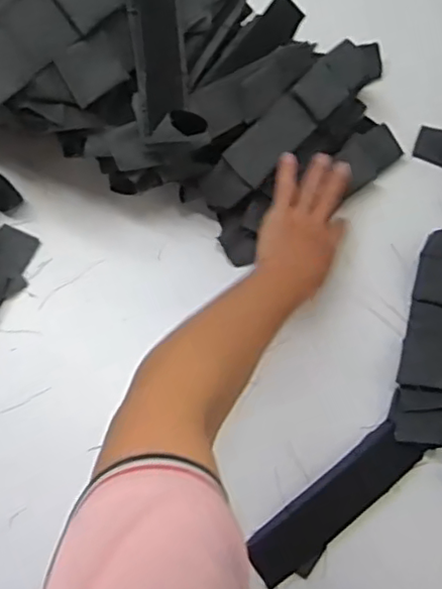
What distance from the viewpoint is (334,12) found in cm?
90.4

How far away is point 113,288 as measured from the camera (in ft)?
2.125

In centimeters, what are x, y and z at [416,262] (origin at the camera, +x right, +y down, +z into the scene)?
(20.6, -3.4, 64.7)

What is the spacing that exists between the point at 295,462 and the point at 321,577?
101mm

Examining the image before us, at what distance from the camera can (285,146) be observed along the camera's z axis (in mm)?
610

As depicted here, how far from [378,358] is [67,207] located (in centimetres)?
36.6

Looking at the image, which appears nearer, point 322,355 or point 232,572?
point 232,572

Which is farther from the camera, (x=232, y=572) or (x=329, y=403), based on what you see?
(x=329, y=403)

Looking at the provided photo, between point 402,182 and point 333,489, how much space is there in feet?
1.111

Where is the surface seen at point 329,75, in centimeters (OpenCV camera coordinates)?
(11.3, -22.8, 62.8)

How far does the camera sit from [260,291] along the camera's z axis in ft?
1.488

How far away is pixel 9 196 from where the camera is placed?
647mm

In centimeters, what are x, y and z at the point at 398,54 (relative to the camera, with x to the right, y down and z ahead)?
(24.4, -33.0, 82.9)

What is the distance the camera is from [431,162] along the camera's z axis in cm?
68.8

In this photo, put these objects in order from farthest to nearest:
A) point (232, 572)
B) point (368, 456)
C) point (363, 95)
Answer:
point (363, 95)
point (368, 456)
point (232, 572)

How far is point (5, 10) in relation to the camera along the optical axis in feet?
1.530

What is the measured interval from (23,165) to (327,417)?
1.380ft

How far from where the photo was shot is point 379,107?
0.718m

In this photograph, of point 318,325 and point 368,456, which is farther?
point 318,325

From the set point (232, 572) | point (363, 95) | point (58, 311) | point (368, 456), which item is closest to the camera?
point (232, 572)

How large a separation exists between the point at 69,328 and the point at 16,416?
9.8 cm

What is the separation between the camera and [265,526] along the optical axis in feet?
1.850

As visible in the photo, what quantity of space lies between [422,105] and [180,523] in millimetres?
717
